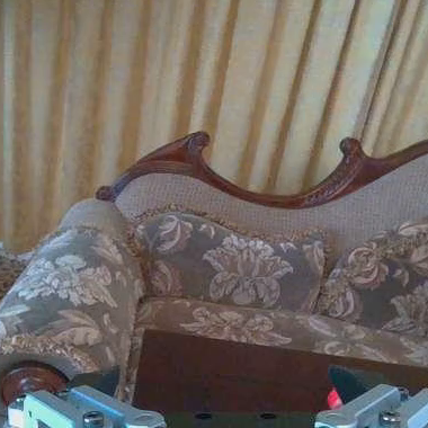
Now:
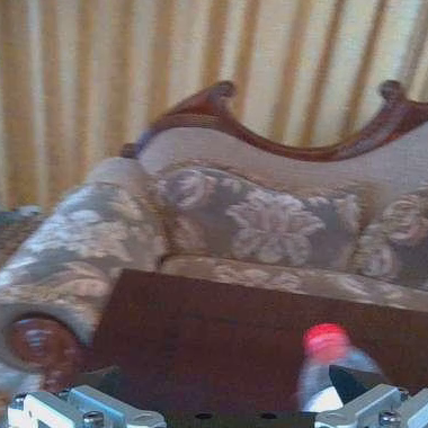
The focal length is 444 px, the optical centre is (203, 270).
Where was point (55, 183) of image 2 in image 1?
[21, 219]
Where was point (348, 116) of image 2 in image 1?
[309, 167]
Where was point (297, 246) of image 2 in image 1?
[268, 288]
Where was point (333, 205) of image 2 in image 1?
[300, 250]
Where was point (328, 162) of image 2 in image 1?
[294, 210]
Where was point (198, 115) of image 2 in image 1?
[173, 162]
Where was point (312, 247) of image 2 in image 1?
[282, 290]
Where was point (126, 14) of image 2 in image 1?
[101, 61]
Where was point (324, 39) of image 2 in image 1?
[287, 96]
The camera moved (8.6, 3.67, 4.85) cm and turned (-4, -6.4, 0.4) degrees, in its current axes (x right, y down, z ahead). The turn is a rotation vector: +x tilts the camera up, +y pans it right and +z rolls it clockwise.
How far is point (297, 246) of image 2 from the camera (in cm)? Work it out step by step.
Match in image 1: (268, 288)
Lens distortion: small
Corrected for the turn = (268, 288) rotated by (4, 6.4, -0.4) degrees = (320, 256)
Disparity in x = 320 − 297 = 23 px
Pixels from centre = 320 − 203 = 117 px
Depth = (focal length × move right − pixels from centre × move ahead) / disparity = (444 × 8.6 − 117 × 4.85) / 23 = (3818.4 − 567.45) / 23 = 3250.95 / 23 = 141.3 cm
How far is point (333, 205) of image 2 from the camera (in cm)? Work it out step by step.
Match in image 1: (300, 250)
Lens distortion: small
Corrected for the turn = (300, 250) rotated by (4, 6.4, -0.4) degrees = (354, 217)
Disparity in x = 354 − 333 = 21 px
Pixels from centre = 354 − 203 = 151 px
Depth = (focal length × move right − pixels from centre × move ahead) / disparity = (444 × 8.6 − 151 × 4.85) / 21 = (3818.4 − 732.35) / 21 = 3086.05 / 21 = 147.0 cm
